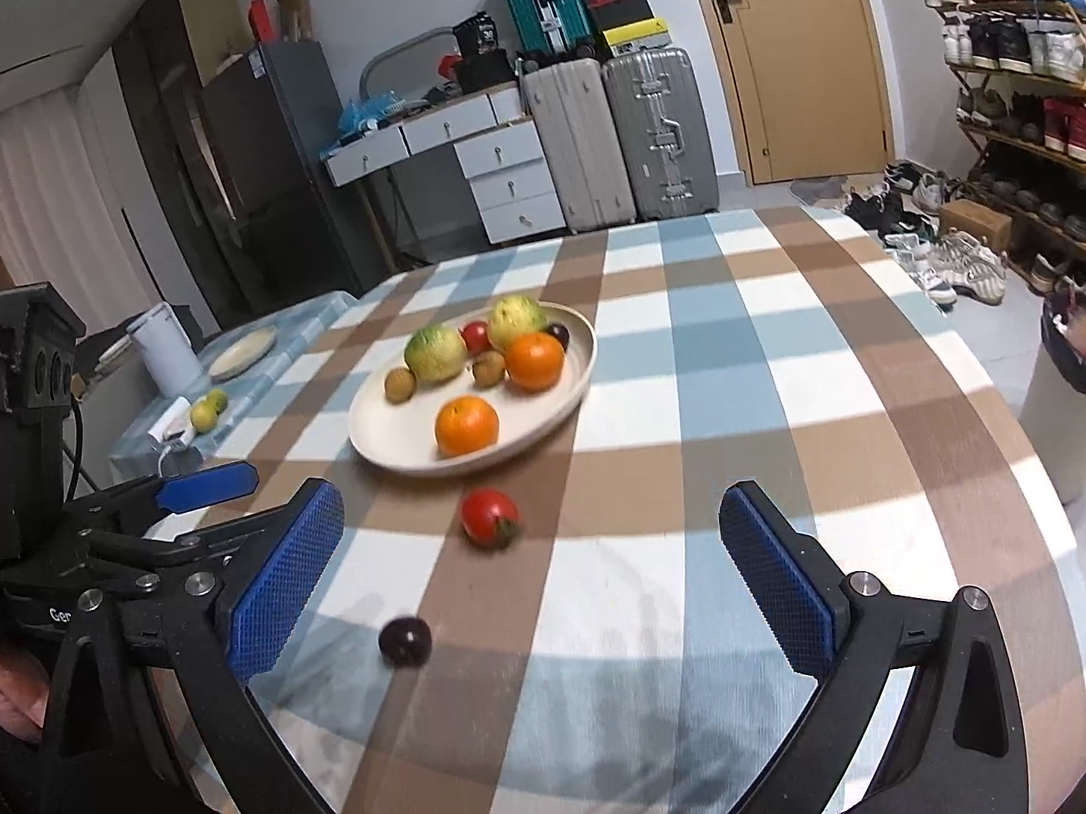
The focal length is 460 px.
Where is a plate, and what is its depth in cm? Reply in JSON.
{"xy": [247, 350], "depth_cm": 91.8}
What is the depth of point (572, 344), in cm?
35.8
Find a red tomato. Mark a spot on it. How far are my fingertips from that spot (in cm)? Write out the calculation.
Where the fingertips would meet: at (535, 486), depth ≈ 12.9 cm
Red tomato: at (487, 512), depth ≈ 22.3 cm
Forward = object depth - fingertip depth = 22.3 - 12.9 = 9.4 cm
Right of the fingertips ≈ -2.3 cm
Down from the fingertips ≈ 4.1 cm
Distance = sqrt(forward^2 + right^2 + down^2) = sqrt(9.4^2 + (-2.3)^2 + 4.1^2) = 10.5 cm
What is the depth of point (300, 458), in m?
0.356
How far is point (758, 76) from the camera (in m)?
1.723
